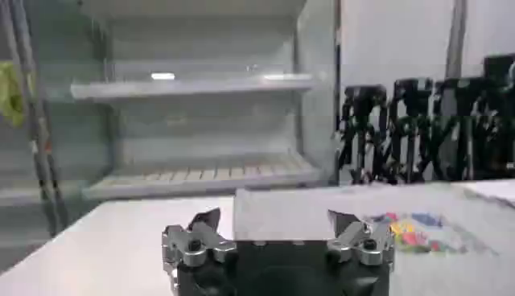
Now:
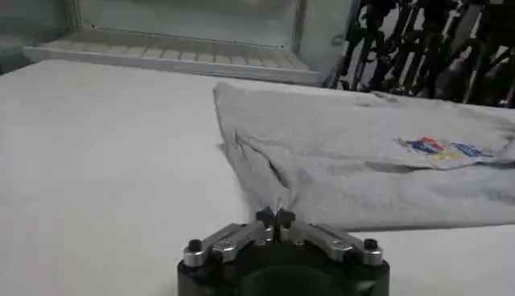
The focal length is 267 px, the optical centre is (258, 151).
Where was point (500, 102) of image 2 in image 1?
[507, 165]
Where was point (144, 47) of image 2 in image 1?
[172, 172]
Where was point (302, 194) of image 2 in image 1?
out of view
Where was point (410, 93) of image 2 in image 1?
[415, 170]
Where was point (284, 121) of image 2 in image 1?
[284, 232]
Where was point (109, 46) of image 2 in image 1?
[144, 176]
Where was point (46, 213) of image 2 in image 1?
out of view
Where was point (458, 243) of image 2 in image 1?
out of view
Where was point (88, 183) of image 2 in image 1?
out of view
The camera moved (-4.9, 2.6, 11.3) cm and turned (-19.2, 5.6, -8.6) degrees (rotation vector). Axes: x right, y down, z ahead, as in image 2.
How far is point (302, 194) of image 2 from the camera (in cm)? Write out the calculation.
In image 1: out of view, so can't triangulate
Estimated depth ≈ 24.8 cm
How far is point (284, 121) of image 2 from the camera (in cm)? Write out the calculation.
In image 1: (284, 232)
Lens distortion: small
Without the rotation = (284, 232) rotated by (19.2, -5.6, 8.6) degrees = (252, 141)
Disparity in x = 252 − 284 = -32 px
Pixels from centre = 252 − 258 = -6 px
Depth = (focal length × move right − pixels from centre × move ahead) ÷ disparity = (267 × (-4.9) − (-6) × 11.3) ÷ (-32) = (-1308.3 − (-67.8)) ÷ (-32) = -1240.5 ÷ (-32) = 38.8 cm
